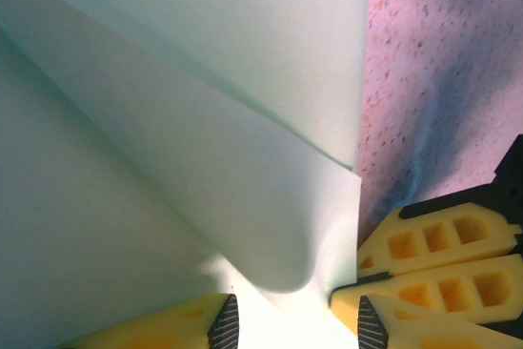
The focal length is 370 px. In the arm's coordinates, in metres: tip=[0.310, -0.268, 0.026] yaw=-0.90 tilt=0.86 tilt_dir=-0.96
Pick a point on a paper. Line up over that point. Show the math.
Paper: pixel (179, 138)
Where the gripper would land: (261, 287)
Error right in the image ≈ -0.016 m
Error up in the image ≈ 0.049 m
Image right, in the arm's axes = (cos(yaw), sin(yaw)) = (cos(-0.90), sin(-0.90)) = (0.622, -0.783)
Image up, in the arm's axes = (-sin(yaw), cos(yaw)) = (0.783, 0.622)
Move = error right × image right + error up × image up = -0.016 × (0.622, -0.783) + 0.049 × (0.783, 0.622) = (0.028, 0.043) m
New position = tip + move = (0.310, -0.268) + (0.028, 0.043) = (0.338, -0.225) m
Length of the move = √(0.028² + 0.043²) = 0.051 m
Lined up before the move (within 0.02 m)? 0.051 ≥ 0.02, so no
